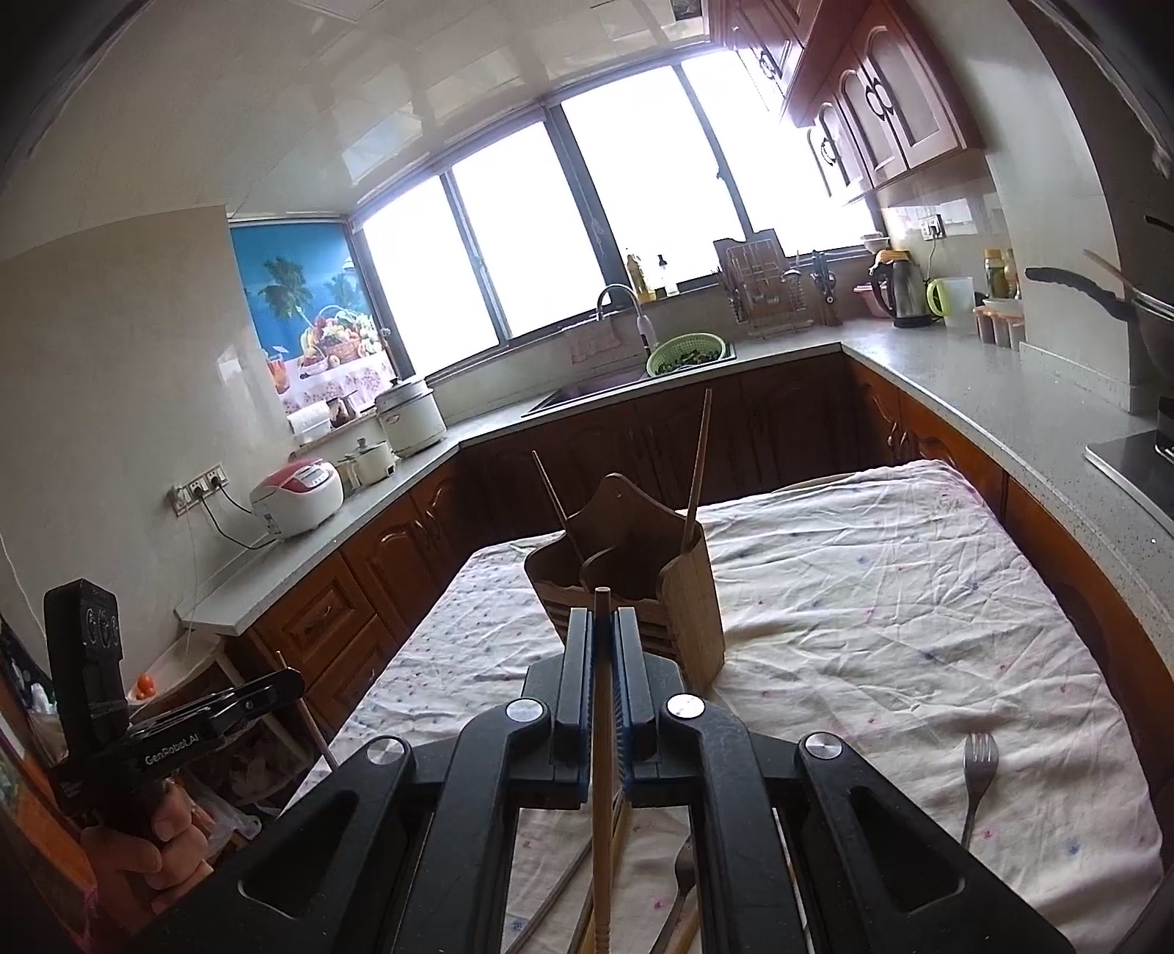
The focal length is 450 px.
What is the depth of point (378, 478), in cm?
155.5
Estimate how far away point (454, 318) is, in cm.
226.9
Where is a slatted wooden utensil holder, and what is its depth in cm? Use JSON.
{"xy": [625, 534], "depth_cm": 38.8}
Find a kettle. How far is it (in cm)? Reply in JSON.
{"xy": [894, 266], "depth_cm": 106.7}
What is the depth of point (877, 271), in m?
1.105
